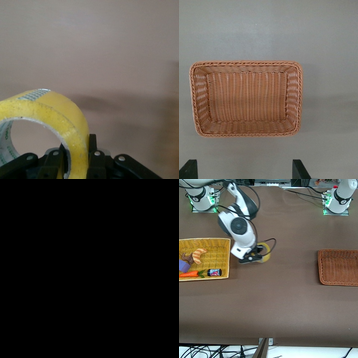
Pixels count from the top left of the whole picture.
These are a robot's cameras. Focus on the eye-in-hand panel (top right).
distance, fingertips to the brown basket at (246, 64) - 366 mm
